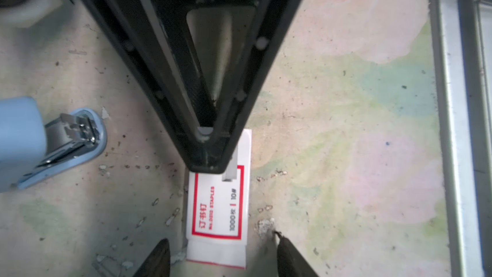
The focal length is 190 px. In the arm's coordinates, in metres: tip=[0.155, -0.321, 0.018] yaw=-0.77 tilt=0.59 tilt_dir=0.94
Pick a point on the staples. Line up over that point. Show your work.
Staples: pixel (230, 176)
Spot straight below the gripper: (222, 238)
Gap right in the image ~ 0.005 m
Gap up in the image ~ 0.031 m
Image right, in the arm's axes = (cos(yaw), sin(yaw)) = (cos(-0.77), sin(-0.77)) = (0.718, -0.696)
Image up, in the arm's axes = (-sin(yaw), cos(yaw)) = (0.696, 0.718)
Move = gap right * image right + gap up * image up = 0.005 * (0.718, -0.696) + 0.031 * (0.696, 0.718) = (0.025, 0.019) m
New position = tip + move = (0.155, -0.321) + (0.025, 0.019) = (0.180, -0.302) m
Distance to move = sqrt(0.025**2 + 0.019**2) = 0.031 m
Lined up already (within 0.02 m)? 0.031 >= 0.02, so no
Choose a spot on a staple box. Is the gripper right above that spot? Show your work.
Staple box: pixel (217, 206)
Spot straight below the gripper: (222, 238)
Gap right in the image ~ -0.002 m
Gap up in the image ~ 0.016 m
Image right, in the arm's axes = (cos(yaw), sin(yaw)) = (cos(-0.77), sin(-0.77)) = (0.718, -0.696)
Image up, in the arm's axes = (-sin(yaw), cos(yaw)) = (0.696, 0.718)
Move = gap right * image right + gap up * image up = -0.002 * (0.718, -0.696) + 0.016 * (0.696, 0.718) = (0.010, 0.013) m
New position = tip + move = (0.155, -0.321) + (0.010, 0.013) = (0.165, -0.308) m
Distance to move = sqrt(0.010**2 + 0.013**2) = 0.016 m
Lined up (within 0.02 m)? 0.016 < 0.02, so yes
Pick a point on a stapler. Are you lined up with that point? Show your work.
Stapler: pixel (3, 143)
Spot straight below the gripper: (222, 238)
Gap right in the image ~ -0.078 m
Gap up in the image ~ 0.046 m
Image right, in the arm's axes = (cos(yaw), sin(yaw)) = (cos(-0.77), sin(-0.77)) = (0.718, -0.696)
Image up, in the arm's axes = (-sin(yaw), cos(yaw)) = (0.696, 0.718)
Move = gap right * image right + gap up * image up = -0.078 * (0.718, -0.696) + 0.046 * (0.696, 0.718) = (-0.024, 0.087) m
New position = tip + move = (0.155, -0.321) + (-0.024, 0.087) = (0.131, -0.234) m
Distance to move = sqrt((-0.024)**2 + 0.087**2) = 0.090 m
Lined up (within 0.02 m)? 0.090 >= 0.02, so no
